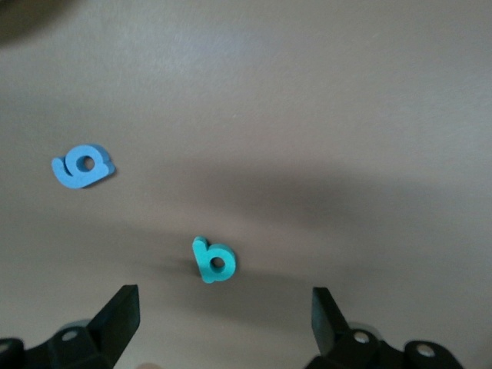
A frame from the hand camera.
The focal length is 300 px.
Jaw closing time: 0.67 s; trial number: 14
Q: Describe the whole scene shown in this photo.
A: A blue piece and a teal piece, both shaped like letters or numbers, lie on a plain greyish surface with soft shadows across it. The black jaws of a gripper reach in from the bottom edge.
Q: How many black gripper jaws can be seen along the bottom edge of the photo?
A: There are two black gripper jaws.
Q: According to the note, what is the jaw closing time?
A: The jaw closing time is 0.67 s.
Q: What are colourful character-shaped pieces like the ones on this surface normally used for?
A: They are normally used to help children learn letters or numbers.
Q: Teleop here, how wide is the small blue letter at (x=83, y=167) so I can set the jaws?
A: roughly 24 mm
